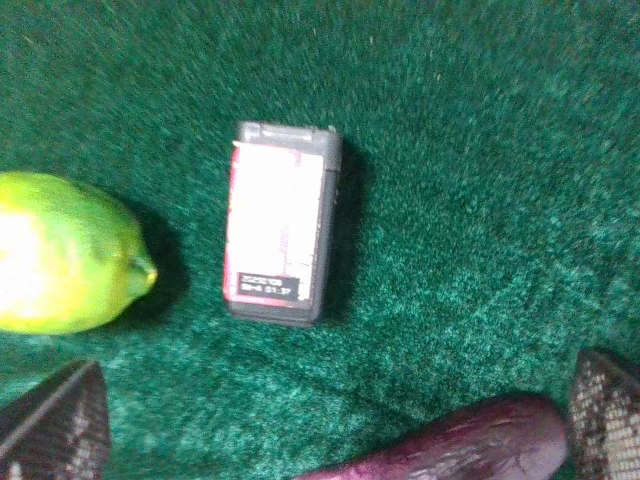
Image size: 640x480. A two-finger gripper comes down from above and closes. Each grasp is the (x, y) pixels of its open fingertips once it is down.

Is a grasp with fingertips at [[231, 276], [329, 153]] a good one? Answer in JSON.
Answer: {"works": false, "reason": "too_narrow"}

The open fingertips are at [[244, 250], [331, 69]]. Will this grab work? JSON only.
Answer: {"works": false, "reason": "finger_hits_object"}

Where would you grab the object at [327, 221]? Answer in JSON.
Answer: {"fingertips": [[204, 211], [352, 223]]}

